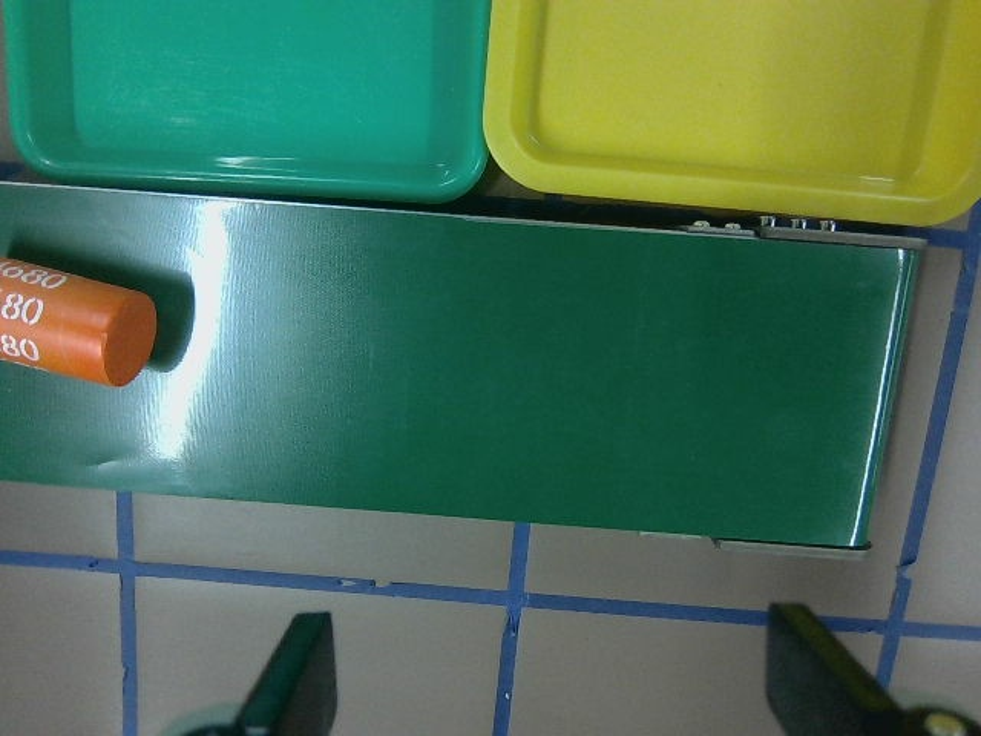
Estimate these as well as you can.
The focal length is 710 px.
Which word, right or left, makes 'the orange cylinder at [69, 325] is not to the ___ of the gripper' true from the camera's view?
right
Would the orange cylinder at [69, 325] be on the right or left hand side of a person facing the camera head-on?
right
